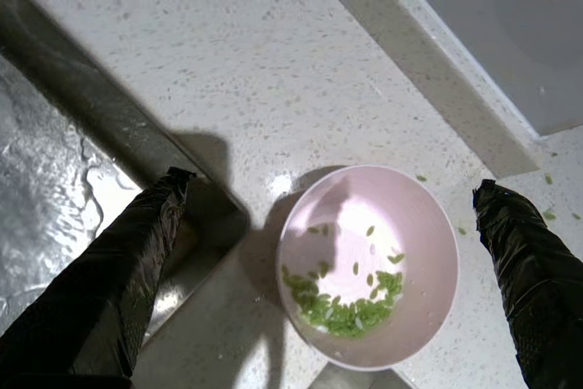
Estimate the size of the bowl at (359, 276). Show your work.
Actual size ~ 12.3 cm
Edge pixels: (311, 346), (423, 186)
Size in the image = sqrt((423 - 311)**2 + (346 - 186)**2) = 195 px
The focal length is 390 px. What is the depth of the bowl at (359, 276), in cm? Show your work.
Distance from the camera = focal length * actual size / size in the image = 390 * 12.3 / 195 = 24.6 cm
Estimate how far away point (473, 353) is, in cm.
29.5
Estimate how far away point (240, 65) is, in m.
0.248
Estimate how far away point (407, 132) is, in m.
0.285
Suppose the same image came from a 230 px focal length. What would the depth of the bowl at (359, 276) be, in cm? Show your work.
Distance from the camera = focal length * actual size / size in the image = 230 * 12.3 / 195 = 14.5 cm
